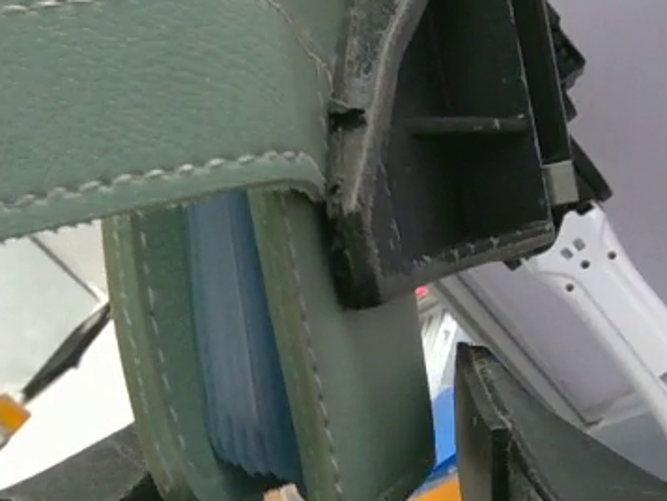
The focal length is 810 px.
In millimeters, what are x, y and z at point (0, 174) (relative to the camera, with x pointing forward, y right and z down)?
(73, -29, -7)

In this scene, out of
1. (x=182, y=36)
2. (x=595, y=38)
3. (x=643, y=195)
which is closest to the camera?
(x=182, y=36)

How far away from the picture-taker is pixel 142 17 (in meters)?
0.078

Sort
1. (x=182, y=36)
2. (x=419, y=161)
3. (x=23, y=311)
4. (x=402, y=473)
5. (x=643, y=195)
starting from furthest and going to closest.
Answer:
(x=23, y=311) → (x=643, y=195) → (x=419, y=161) → (x=402, y=473) → (x=182, y=36)

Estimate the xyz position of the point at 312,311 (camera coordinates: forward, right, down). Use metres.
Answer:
(0.093, -0.002, 0.007)

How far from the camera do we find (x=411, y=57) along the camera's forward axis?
148mm

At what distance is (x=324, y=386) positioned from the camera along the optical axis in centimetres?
9.2

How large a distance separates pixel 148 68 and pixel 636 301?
0.473 m

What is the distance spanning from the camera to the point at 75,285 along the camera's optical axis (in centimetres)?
343.1

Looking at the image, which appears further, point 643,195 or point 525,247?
point 643,195

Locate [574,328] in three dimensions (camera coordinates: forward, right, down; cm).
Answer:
(78.3, 23.8, 7.7)

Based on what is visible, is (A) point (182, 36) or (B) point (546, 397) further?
(B) point (546, 397)

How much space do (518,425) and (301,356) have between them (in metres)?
0.029

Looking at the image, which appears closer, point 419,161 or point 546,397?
point 419,161

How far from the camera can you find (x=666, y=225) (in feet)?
2.303

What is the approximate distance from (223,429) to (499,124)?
0.087 meters

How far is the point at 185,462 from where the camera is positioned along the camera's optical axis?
0.089m

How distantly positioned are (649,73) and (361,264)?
606 mm

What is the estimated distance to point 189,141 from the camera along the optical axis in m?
0.078

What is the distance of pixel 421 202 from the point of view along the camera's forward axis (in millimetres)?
130

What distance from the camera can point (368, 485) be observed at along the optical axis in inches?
3.84

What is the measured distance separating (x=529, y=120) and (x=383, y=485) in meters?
0.085
